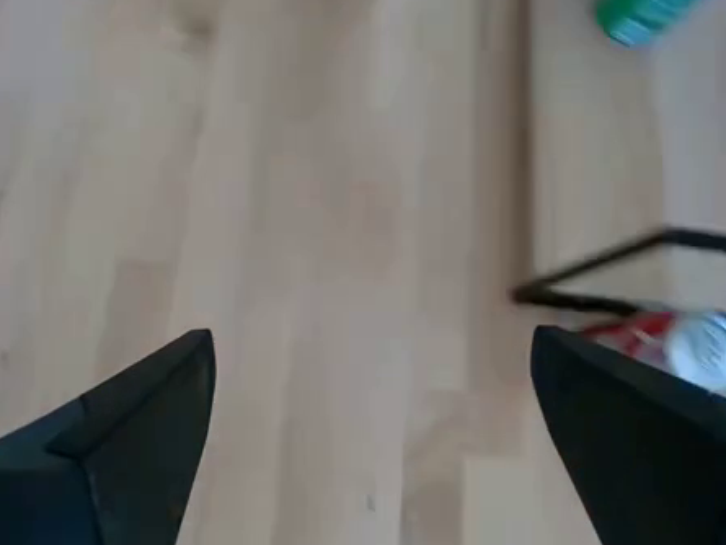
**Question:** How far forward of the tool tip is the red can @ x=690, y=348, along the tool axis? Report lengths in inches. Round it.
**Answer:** I'd say 7 inches.

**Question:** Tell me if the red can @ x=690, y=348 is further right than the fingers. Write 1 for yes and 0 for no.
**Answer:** 1

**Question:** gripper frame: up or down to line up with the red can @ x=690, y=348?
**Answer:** It's down.

